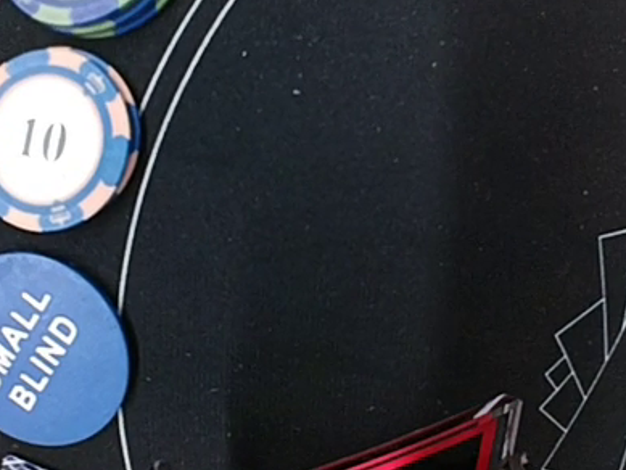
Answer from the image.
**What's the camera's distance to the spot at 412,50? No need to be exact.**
Approximately 5 in.

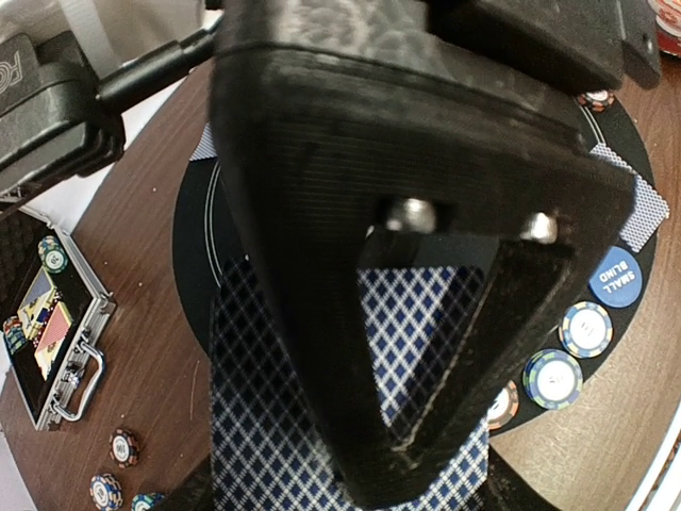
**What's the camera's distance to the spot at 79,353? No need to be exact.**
Approximately 13 in.

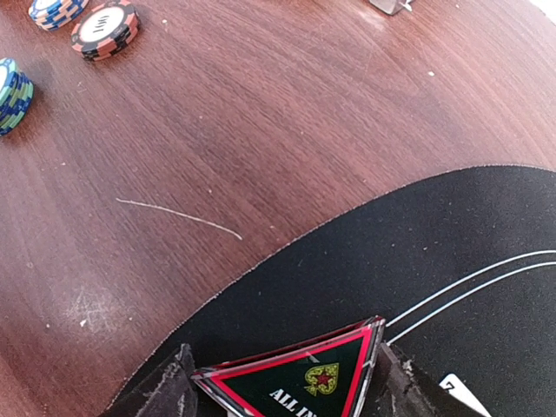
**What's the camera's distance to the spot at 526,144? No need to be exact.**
Approximately 5 in.

